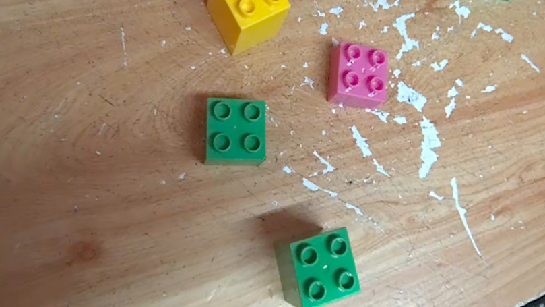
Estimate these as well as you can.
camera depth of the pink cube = 274 mm
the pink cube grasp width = 35 mm
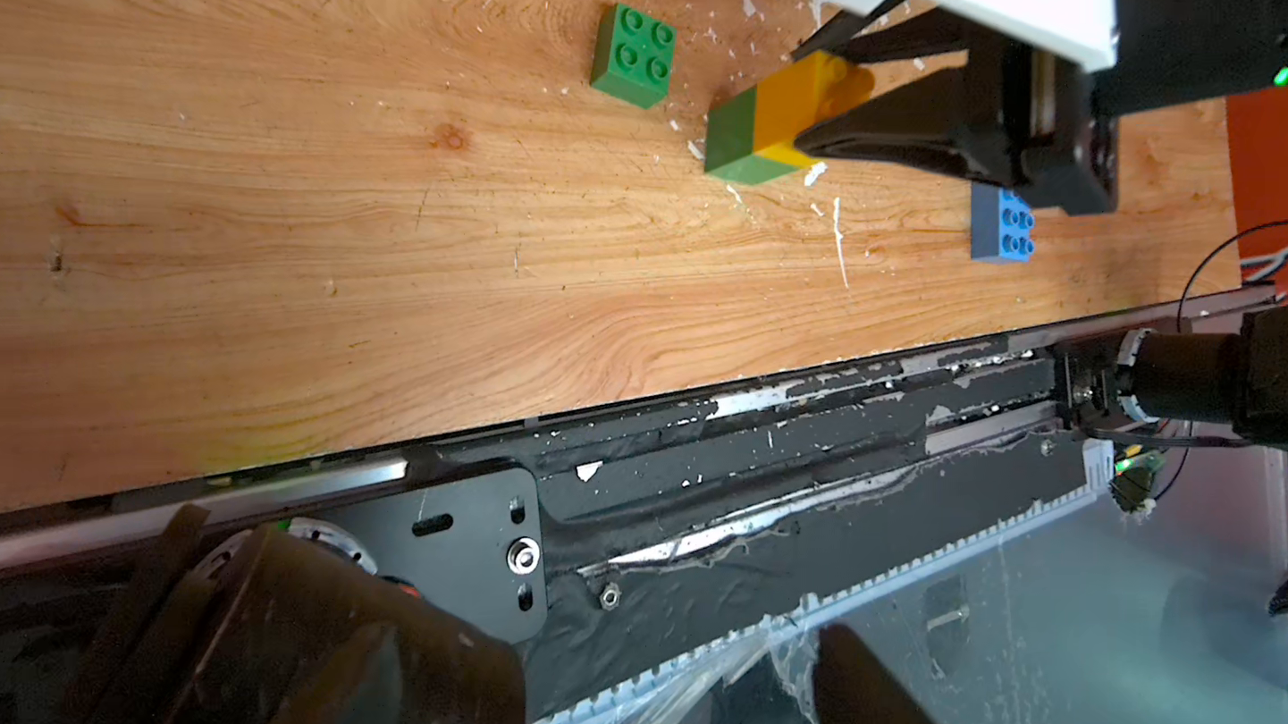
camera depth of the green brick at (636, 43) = 270 mm
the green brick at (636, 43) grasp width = 35 mm
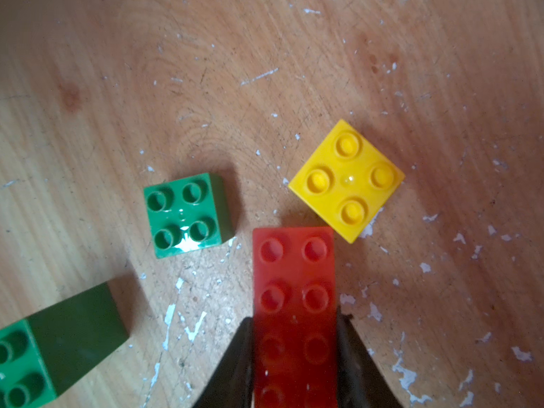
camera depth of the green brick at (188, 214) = 106 mm
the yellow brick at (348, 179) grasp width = 33 mm
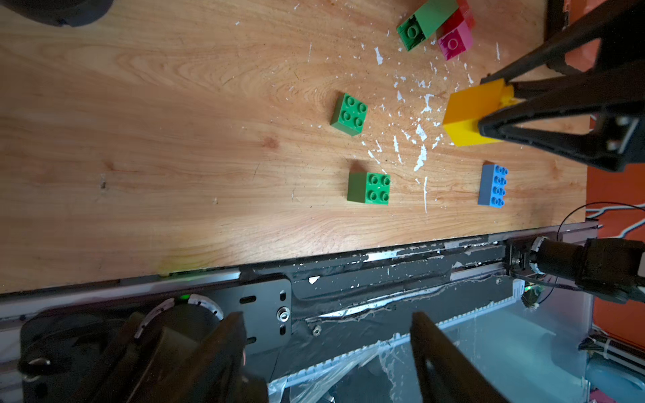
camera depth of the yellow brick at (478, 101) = 187 mm
